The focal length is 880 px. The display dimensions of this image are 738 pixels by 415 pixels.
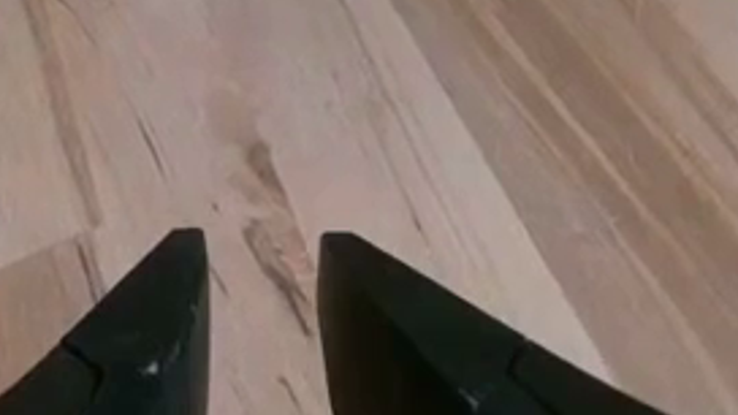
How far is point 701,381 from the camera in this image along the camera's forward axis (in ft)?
0.60

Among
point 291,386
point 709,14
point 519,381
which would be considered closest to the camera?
point 519,381

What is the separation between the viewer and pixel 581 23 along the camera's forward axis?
0.22 metres

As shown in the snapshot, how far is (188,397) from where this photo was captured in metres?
0.08

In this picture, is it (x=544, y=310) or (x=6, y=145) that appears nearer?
(x=544, y=310)

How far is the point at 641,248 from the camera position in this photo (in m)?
0.20

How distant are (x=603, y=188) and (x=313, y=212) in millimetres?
63

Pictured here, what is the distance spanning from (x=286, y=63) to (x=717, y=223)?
104 millimetres

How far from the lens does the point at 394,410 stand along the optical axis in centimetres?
8.2

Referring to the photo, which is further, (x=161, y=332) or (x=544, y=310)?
(x=544, y=310)

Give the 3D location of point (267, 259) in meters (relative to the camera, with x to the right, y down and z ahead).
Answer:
(-0.024, 0.012, 0.205)

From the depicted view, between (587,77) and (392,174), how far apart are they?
5.0 centimetres

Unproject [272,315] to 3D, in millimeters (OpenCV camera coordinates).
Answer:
(-22, 24, 199)

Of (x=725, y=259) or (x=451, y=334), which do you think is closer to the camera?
(x=451, y=334)

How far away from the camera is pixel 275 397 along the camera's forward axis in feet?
0.63

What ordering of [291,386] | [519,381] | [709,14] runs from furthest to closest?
[709,14] → [291,386] → [519,381]

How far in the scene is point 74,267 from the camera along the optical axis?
21.1cm

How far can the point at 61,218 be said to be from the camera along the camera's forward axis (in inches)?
8.54

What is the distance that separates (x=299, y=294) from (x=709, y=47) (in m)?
0.11

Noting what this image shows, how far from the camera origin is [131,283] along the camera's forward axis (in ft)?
0.28

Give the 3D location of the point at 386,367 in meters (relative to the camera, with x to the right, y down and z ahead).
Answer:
(0.001, 0.014, 0.083)

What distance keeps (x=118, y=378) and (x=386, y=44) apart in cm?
16.9
